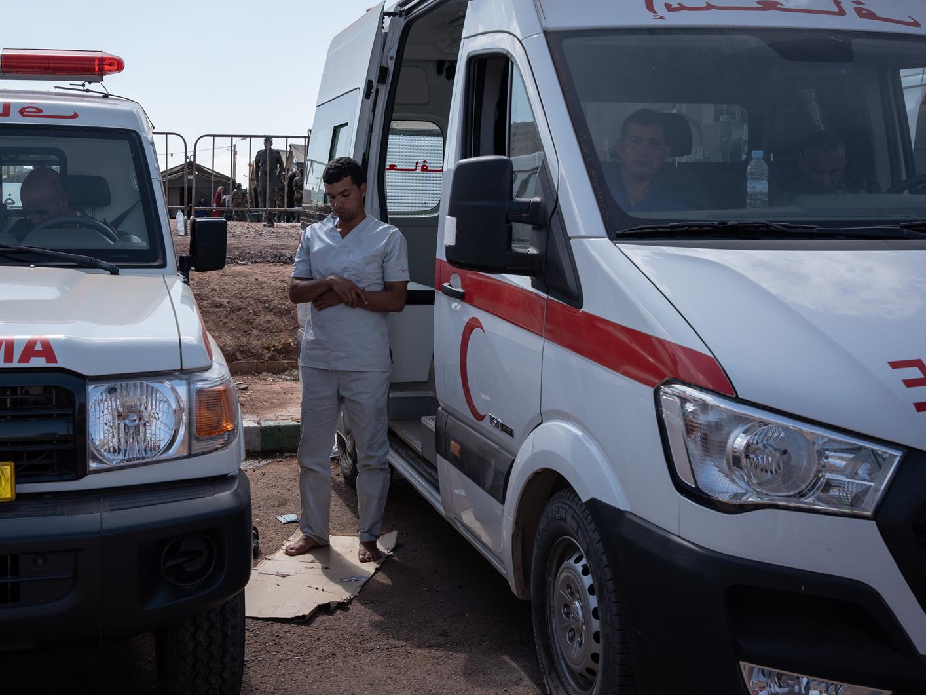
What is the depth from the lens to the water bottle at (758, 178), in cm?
334.2
